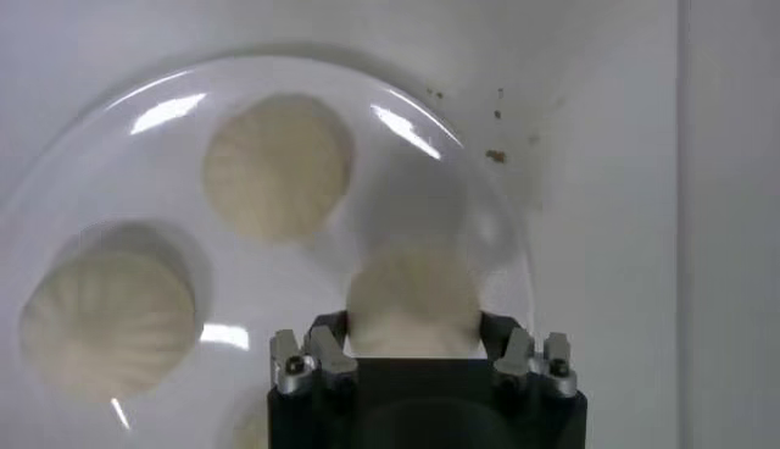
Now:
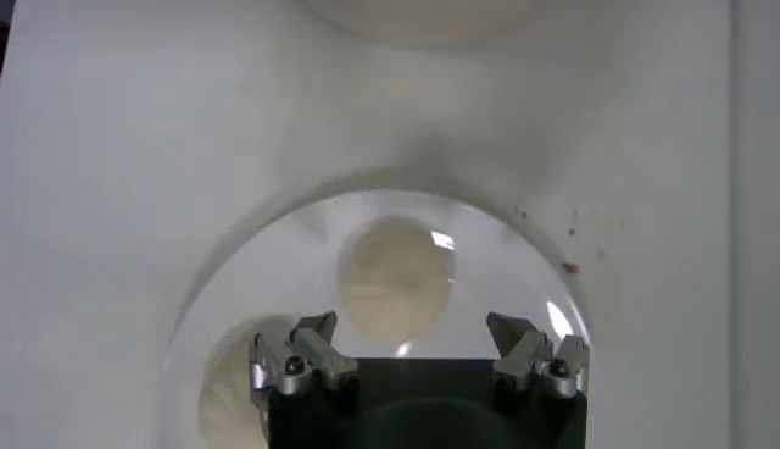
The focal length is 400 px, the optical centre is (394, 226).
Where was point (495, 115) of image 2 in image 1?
out of view
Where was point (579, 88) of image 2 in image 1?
out of view
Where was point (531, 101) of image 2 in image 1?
out of view
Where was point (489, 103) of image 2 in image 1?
out of view
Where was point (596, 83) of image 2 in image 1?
out of view
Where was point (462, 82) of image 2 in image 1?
out of view
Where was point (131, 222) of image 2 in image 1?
out of view
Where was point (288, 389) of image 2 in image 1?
on the gripper
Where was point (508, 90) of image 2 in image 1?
out of view
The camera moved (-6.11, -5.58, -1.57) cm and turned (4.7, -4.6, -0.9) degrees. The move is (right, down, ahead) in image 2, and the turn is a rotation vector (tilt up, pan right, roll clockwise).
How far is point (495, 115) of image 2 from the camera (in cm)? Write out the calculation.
In image 1: out of view, so can't triangulate
Depth by eye ≈ 30.6 cm
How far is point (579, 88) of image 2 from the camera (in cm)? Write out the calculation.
In image 1: out of view, so can't triangulate
Depth by eye ≈ 31.4 cm
